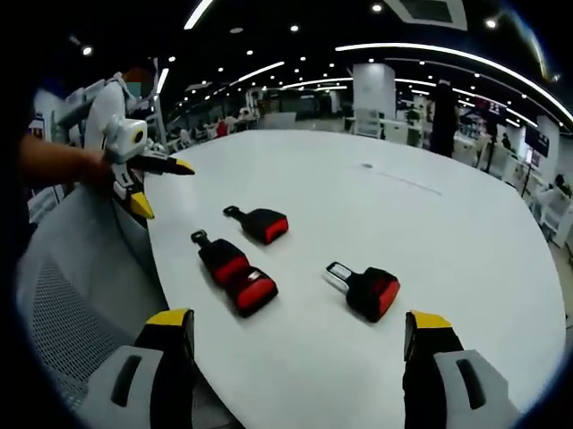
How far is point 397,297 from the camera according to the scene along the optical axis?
195 millimetres

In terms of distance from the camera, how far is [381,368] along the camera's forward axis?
12.8 cm

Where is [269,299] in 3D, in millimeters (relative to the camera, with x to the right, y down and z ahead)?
(-26, 91, 208)

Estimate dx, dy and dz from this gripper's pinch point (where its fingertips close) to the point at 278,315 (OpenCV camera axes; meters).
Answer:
(-0.019, 0.044, 0.070)

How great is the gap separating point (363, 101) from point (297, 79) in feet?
7.537

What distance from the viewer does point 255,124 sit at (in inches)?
189.74

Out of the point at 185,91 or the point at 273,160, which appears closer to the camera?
the point at 273,160

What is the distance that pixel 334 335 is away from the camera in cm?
16.9

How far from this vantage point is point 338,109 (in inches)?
198.51

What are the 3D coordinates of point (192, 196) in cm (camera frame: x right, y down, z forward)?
(-29.2, -7.5, 49.8)

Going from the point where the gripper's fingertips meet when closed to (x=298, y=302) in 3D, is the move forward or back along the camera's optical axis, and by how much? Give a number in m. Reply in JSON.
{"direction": "forward", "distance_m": 0.083}

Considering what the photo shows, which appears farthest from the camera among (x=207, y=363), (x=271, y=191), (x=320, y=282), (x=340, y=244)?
(x=271, y=191)

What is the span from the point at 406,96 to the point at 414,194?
5564 millimetres

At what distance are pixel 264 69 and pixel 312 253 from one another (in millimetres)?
6720

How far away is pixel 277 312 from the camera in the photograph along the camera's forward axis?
19.9 centimetres

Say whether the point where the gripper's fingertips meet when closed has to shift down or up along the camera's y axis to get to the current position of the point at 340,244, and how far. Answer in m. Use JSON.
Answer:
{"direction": "up", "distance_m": 0.027}

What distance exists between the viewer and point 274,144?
101.2cm

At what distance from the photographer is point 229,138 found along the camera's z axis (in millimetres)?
1499

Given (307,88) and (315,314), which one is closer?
(315,314)

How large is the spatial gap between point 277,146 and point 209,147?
66.8cm

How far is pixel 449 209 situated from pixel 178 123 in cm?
661.5

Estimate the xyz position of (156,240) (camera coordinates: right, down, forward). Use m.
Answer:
(-0.289, 0.040, 0.329)

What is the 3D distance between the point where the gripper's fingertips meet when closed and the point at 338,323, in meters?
0.087

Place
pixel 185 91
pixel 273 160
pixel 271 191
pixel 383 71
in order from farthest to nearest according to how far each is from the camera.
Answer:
pixel 185 91
pixel 383 71
pixel 273 160
pixel 271 191

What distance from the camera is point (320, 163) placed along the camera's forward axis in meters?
0.634

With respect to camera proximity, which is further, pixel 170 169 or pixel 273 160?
pixel 273 160

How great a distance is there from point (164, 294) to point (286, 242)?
0.211 m
